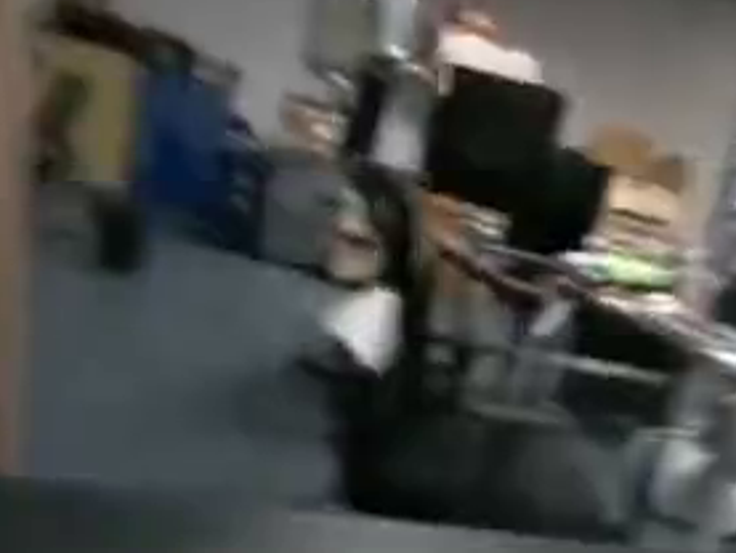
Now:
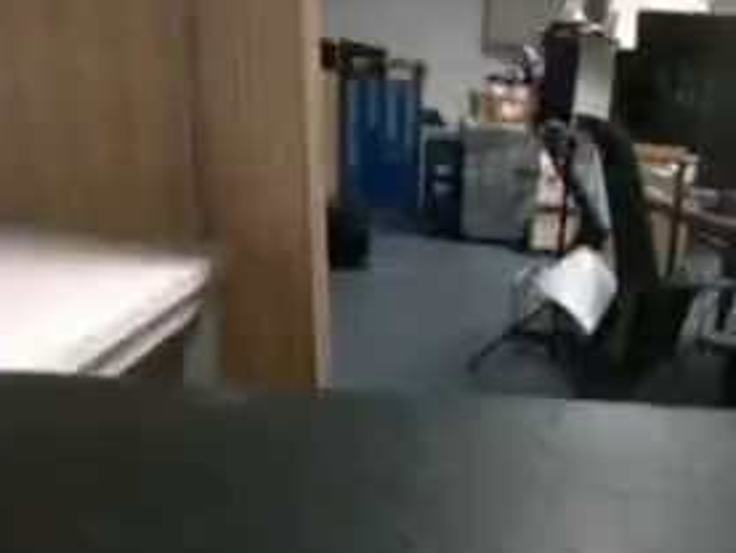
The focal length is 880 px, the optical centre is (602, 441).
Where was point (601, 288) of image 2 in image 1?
[388, 338]
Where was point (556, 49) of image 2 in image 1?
[368, 86]
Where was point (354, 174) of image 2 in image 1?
[147, 171]
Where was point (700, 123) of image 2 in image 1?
[503, 186]
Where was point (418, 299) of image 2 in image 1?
[196, 316]
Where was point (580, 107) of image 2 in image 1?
[382, 153]
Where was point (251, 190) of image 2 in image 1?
out of view
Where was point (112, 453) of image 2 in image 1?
out of view
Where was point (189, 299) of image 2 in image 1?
out of view
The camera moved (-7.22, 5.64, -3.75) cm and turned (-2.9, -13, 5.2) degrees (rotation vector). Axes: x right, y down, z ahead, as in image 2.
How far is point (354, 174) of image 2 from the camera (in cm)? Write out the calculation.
Match in image 1: (147, 171)
Lens distortion: small
Without the rotation = (147, 171) rotated by (2.9, 13, -5.2) degrees = (350, 178)
Parallax in x = 350 - 354 = -4 px, too small to triangulate
Depth ~ 695.1 cm
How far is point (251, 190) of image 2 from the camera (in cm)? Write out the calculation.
Match in image 1: out of view, so can't triangulate
Depth ~ 113.0 cm
